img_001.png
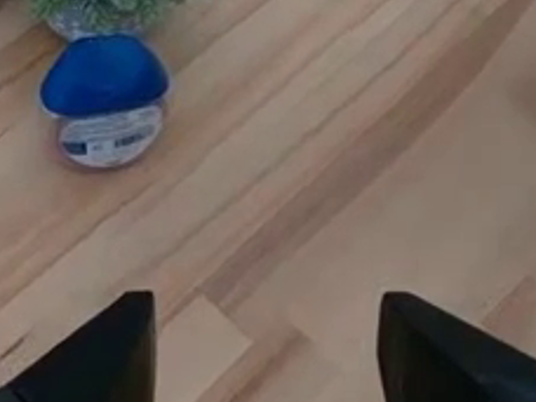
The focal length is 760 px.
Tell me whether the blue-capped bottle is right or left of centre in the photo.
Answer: left
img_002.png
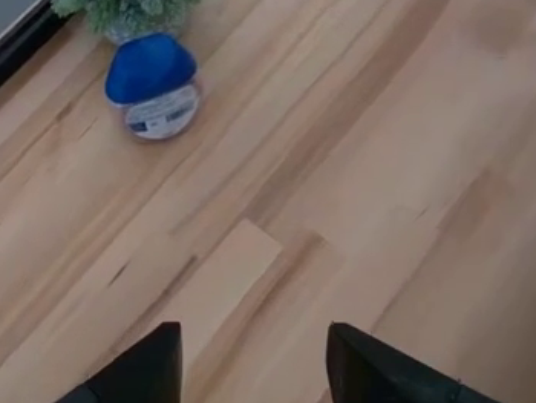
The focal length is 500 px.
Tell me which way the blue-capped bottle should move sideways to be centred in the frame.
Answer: right
